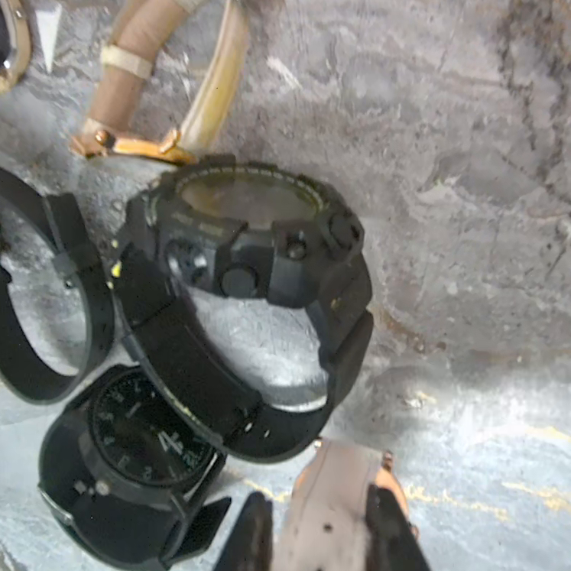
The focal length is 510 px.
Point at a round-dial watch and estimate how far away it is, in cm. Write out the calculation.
Position in the image: (127, 468)
Opposite edges: (64, 410), (201, 551)
Size in the image = sqrt((201 - 64)^2 + (551 - 410)^2) = 197 px
Actual size: about 5.7 cm
Depth = focal length * actual size / size in the image = 510 * 5.7 / 197 = 14.8 cm
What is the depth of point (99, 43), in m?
0.17
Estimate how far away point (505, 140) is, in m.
0.15
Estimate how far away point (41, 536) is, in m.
0.20
